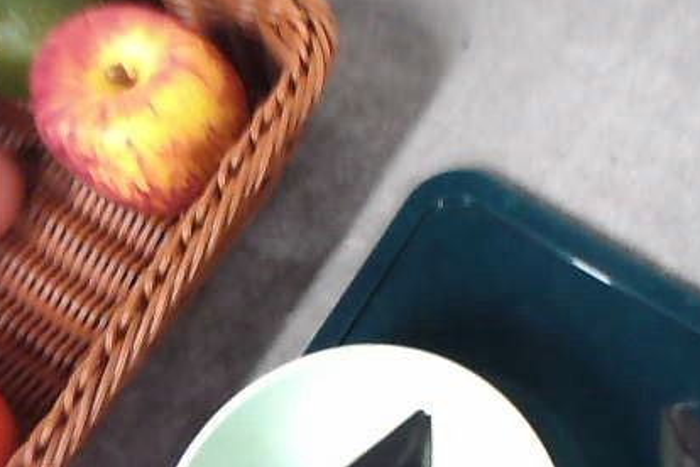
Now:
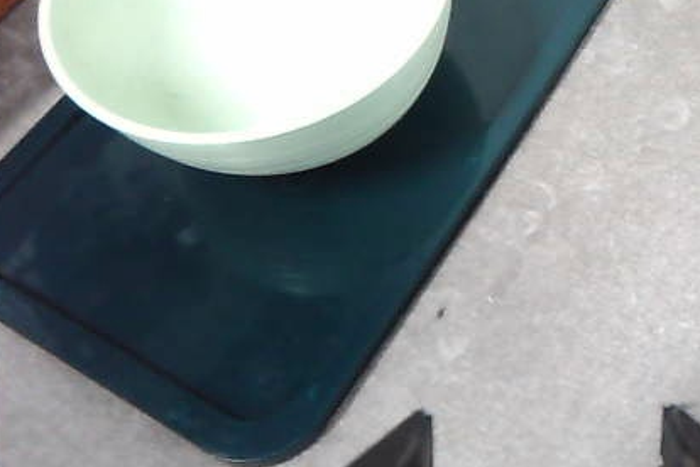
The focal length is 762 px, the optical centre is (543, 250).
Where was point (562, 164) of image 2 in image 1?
out of view
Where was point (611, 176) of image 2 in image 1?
out of view
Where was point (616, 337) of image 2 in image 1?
out of view
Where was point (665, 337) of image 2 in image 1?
out of view
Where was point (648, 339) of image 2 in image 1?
out of view
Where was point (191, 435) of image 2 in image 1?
out of view
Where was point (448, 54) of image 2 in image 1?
out of view
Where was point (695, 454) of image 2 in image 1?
on the gripper
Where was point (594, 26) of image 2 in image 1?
out of view
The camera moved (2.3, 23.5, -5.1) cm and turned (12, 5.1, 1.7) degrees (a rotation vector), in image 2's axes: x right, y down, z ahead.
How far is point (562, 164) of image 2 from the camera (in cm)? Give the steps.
Same point in image 1: out of view, so can't triangulate
Estimated depth ≈ 28.6 cm
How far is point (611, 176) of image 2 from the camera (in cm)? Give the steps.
Same point in image 1: out of view, so can't triangulate
Estimated depth ≈ 28.4 cm
